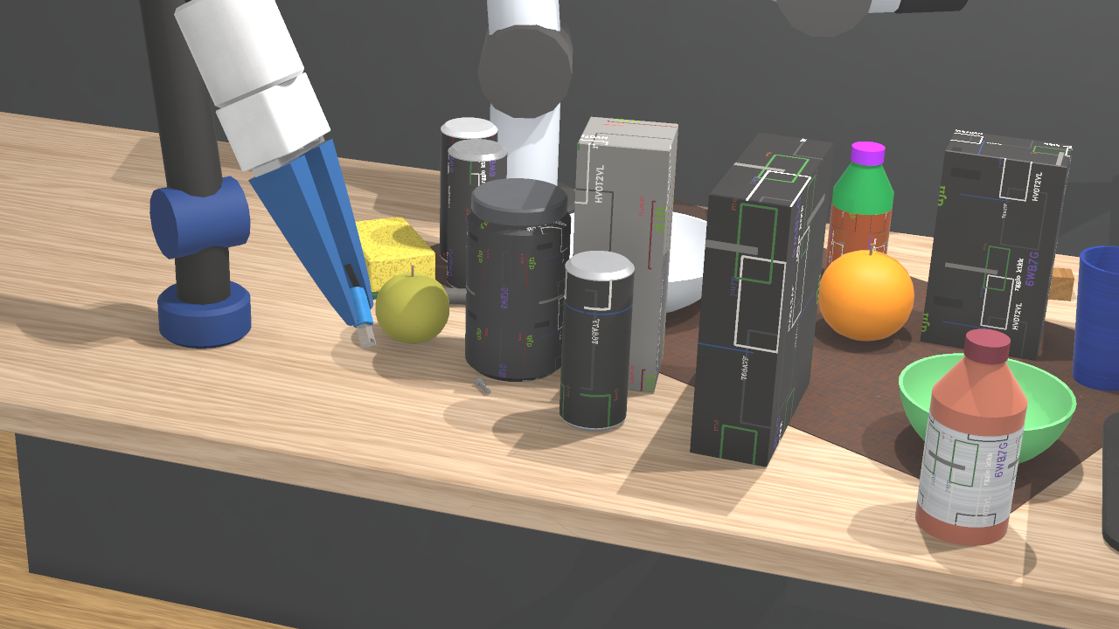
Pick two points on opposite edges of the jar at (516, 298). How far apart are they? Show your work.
Physical size: about 16.6 cm
Edges: (515, 381), (519, 178)
Apparent size = sqrt((519 - 515)^2 + (381 - 178)^2) = 203 px
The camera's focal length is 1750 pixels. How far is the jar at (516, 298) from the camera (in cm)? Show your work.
Distance = focal length * physical size / apparent size = 1750 * 16.6 / 203 = 143.1 cm
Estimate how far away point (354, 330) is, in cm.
152.2
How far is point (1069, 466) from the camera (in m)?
1.338
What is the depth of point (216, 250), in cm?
146.2
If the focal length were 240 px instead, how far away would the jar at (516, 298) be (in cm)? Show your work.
Distance = focal length * physical size / apparent size = 240 * 16.6 / 203 = 19.6 cm
